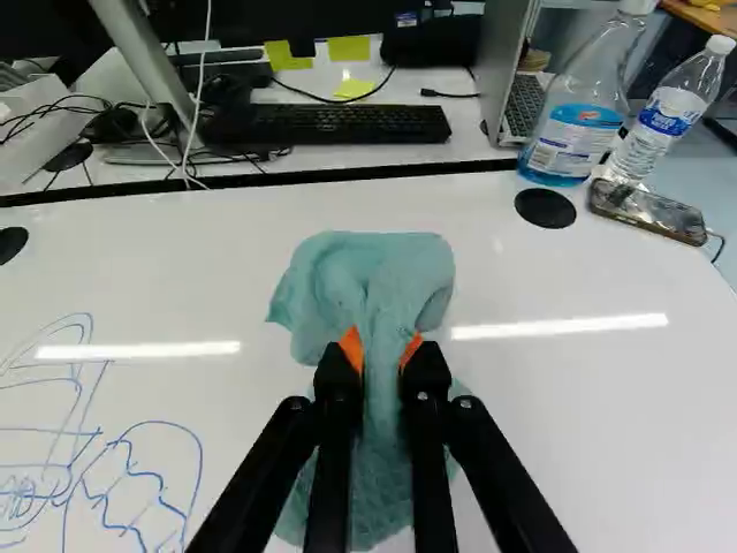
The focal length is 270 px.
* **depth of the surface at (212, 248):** 382 mm
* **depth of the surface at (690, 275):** 352 mm
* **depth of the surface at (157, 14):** 386 mm
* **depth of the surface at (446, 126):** 496 mm
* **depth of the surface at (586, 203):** 422 mm
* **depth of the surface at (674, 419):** 260 mm
